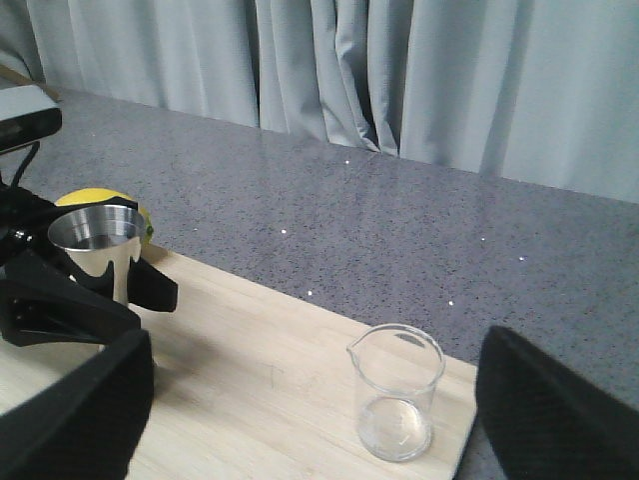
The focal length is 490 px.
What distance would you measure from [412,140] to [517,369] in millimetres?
571

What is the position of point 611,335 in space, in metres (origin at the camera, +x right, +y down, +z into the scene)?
(0.223, 0.082, 0.381)

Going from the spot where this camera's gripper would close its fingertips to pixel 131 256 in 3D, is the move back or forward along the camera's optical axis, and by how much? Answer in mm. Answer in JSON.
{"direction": "forward", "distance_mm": 154}

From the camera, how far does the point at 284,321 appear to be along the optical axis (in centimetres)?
37.0

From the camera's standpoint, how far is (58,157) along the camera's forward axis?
67.3 cm

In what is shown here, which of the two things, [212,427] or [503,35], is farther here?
[503,35]

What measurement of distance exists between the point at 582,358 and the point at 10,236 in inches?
14.98

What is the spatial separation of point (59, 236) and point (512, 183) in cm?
50.2

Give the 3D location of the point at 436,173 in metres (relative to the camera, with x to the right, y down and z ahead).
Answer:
(0.144, -0.071, 0.621)

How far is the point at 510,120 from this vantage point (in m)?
0.602

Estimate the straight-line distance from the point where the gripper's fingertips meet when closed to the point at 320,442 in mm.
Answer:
192

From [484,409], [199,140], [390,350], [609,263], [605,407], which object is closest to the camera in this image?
[605,407]

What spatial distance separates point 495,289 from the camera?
0.428 metres

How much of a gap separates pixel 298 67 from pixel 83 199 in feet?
1.202

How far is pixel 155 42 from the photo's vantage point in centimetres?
80.2

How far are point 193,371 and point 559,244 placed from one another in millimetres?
366

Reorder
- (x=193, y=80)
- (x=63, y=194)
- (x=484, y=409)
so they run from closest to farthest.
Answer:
1. (x=484, y=409)
2. (x=63, y=194)
3. (x=193, y=80)

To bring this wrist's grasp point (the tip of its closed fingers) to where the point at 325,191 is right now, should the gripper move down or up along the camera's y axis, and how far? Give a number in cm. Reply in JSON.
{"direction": "up", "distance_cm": 7.8}

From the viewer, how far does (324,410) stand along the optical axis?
30.4cm

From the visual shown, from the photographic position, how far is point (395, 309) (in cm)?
40.8

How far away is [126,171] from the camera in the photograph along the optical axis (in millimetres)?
635

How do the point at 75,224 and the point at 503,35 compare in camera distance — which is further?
the point at 503,35

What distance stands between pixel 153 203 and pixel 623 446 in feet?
1.810

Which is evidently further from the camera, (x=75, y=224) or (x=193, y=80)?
(x=193, y=80)

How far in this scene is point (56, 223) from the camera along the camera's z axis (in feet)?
0.875

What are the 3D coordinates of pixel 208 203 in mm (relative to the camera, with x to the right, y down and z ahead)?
(-132, -30, 562)

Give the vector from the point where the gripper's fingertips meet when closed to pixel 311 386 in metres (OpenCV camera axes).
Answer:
(-0.009, 0.070, 0.203)
